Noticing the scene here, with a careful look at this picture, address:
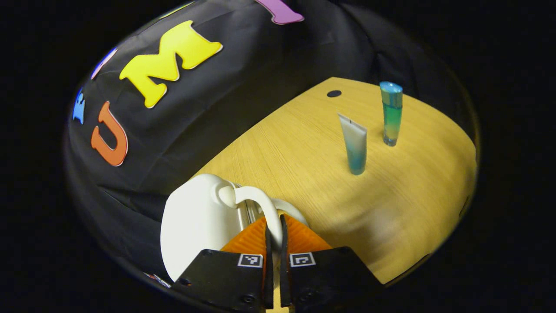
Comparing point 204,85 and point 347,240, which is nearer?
point 347,240

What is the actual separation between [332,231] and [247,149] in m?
0.335

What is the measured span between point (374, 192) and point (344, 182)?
54mm

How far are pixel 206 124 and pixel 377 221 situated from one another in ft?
1.731

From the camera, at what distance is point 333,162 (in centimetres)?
22.9

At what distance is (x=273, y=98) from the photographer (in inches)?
17.67

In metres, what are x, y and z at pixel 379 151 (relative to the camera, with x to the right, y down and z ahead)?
(0.176, -0.014, 0.189)

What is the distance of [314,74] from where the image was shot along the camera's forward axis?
1.414ft

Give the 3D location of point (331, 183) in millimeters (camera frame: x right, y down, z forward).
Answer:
(88, 47, 208)

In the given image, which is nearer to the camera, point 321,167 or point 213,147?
point 321,167

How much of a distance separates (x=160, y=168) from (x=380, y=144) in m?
0.738

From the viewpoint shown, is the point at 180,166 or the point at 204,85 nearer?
the point at 204,85

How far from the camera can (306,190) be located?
0.740ft

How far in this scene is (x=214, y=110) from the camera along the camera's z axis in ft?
1.296

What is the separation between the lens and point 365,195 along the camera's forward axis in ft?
0.538

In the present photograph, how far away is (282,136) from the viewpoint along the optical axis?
355 mm

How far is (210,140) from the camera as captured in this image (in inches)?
18.10

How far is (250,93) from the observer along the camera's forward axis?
0.406 m

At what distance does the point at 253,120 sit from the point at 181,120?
26.1 cm

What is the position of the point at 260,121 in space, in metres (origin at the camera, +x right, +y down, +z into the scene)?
(-0.061, -0.149, 0.483)

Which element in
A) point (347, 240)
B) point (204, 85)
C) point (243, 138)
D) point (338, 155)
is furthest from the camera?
point (243, 138)

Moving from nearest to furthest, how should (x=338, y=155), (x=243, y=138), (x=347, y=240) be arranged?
(x=347, y=240) → (x=338, y=155) → (x=243, y=138)

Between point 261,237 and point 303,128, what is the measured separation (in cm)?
29.7
